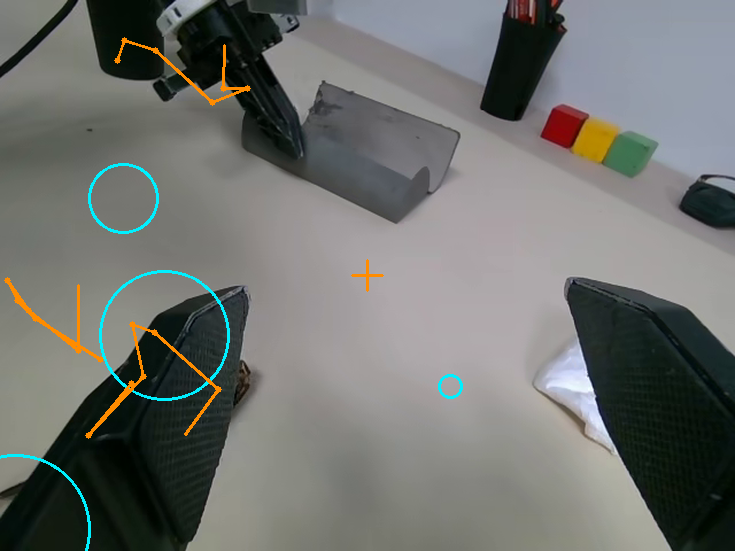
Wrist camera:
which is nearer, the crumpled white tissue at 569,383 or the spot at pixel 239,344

Pretty sure it's the spot at pixel 239,344.

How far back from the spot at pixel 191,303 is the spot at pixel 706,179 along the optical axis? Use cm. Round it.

I'd say 49 centimeters.

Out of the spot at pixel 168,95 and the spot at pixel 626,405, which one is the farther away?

I think the spot at pixel 168,95.

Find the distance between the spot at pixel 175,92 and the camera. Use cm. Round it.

Maybe 33 centimeters.

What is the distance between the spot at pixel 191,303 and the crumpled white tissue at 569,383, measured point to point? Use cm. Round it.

They're about 20 centimeters apart.

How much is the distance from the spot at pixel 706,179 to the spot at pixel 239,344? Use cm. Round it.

68 centimeters or so.

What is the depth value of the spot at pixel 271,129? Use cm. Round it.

Approximately 35 centimeters.

